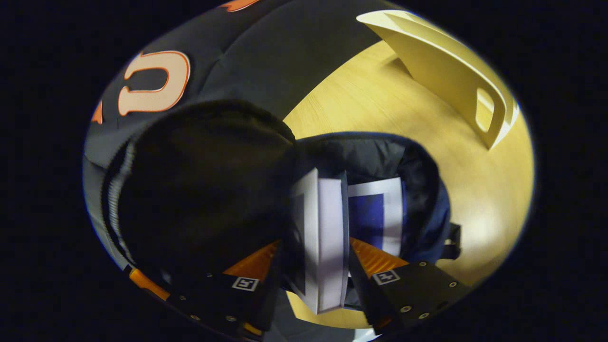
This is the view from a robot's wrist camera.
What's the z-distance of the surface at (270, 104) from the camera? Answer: roughly 41.2 cm
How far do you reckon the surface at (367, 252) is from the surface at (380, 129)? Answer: roughly 21.7 cm
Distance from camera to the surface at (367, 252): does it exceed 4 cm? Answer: yes
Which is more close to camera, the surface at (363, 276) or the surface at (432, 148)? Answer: the surface at (363, 276)
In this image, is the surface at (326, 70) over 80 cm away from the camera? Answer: no
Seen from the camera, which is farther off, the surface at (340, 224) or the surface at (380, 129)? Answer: the surface at (380, 129)
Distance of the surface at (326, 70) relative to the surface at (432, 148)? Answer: roughly 38.9 cm
